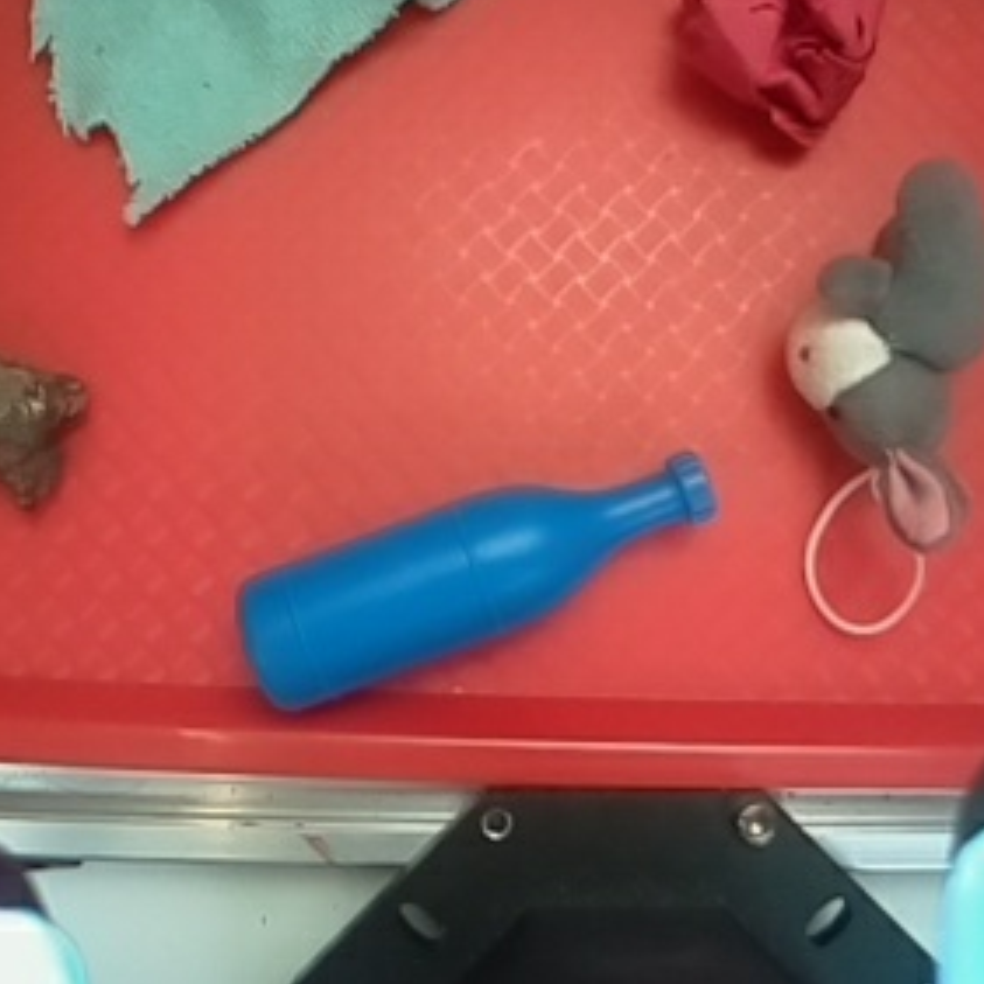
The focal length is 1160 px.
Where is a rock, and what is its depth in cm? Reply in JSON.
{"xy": [8, 421], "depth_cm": 25.3}
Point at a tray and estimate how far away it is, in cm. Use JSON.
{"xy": [509, 253], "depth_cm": 28.5}
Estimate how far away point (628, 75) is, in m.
0.29
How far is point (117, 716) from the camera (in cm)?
26.3
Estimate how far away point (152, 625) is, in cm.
27.6
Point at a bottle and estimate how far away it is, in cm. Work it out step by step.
Pixel: (463, 593)
Edge pixels: (245, 657), (712, 486)
Apparent size = √((712 - 245)² + (657 - 486)²) = 497 px
Real size ≈ 10.9 cm
Depth = focal length × real size / apparent size = 1160 × 10.9 / 497 = 25.4 cm
